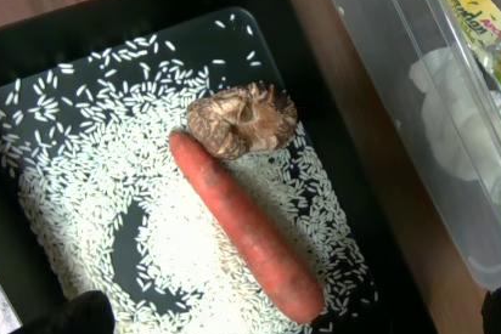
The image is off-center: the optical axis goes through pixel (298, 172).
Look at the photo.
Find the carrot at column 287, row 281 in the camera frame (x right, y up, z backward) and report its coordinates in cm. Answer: (-0.7, -6.1, -22.3)
